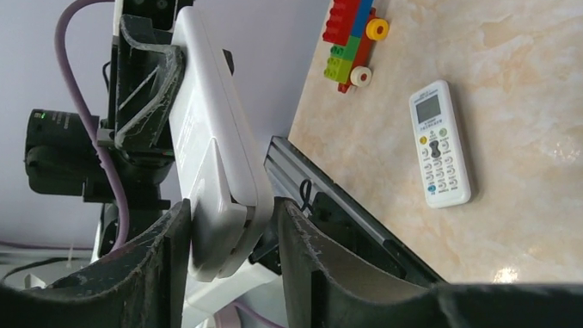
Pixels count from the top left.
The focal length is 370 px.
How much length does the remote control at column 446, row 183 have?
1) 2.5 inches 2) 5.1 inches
2) 5.1 inches
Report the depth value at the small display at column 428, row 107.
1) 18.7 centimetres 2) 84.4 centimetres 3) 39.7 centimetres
3) 39.7 centimetres
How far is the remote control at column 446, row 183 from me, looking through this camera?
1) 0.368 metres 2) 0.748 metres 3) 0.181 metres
1) 0.368 metres
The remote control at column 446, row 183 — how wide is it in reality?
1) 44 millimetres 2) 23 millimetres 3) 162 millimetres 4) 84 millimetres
1) 44 millimetres
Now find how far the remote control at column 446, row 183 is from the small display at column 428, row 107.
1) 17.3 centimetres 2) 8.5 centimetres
2) 8.5 centimetres
